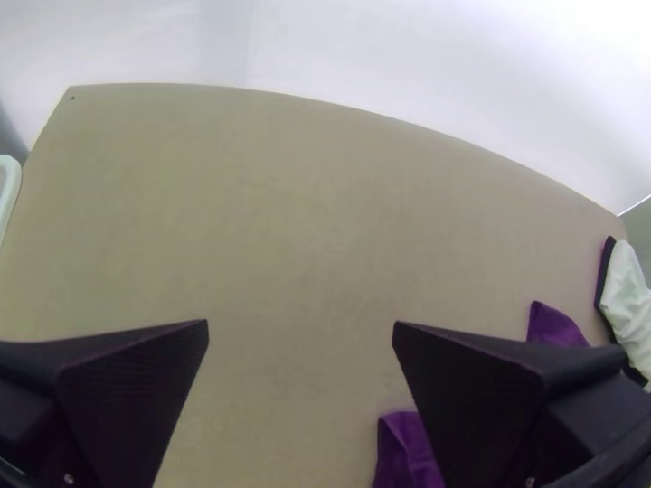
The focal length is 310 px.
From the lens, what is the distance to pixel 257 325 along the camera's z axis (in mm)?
249

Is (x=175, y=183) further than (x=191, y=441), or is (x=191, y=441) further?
(x=175, y=183)

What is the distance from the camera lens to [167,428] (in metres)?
0.071

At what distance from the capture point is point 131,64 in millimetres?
382

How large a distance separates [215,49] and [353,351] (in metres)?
0.451

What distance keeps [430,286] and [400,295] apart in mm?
38

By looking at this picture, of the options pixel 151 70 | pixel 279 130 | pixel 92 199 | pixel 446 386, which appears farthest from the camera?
pixel 151 70

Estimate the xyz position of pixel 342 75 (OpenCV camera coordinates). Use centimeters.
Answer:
(3.1, -26.5, 44.1)

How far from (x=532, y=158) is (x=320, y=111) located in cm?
51.7

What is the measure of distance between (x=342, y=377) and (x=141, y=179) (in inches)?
10.56

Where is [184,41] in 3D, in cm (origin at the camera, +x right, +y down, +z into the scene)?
(-20.5, -31.1, 36.4)

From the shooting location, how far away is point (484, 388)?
59 millimetres

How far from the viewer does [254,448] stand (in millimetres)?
210

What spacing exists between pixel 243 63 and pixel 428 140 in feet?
0.984

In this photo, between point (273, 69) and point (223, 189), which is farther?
point (273, 69)

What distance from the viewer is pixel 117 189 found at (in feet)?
0.842

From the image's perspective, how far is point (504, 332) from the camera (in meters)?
0.314

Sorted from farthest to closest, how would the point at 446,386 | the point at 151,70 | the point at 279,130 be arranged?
1. the point at 151,70
2. the point at 279,130
3. the point at 446,386

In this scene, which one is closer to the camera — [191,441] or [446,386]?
[446,386]

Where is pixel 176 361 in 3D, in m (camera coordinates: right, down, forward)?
(-0.043, 0.034, 0.079)

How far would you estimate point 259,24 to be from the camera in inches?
13.97

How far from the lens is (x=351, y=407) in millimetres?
244

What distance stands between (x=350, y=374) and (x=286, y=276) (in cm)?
10.3
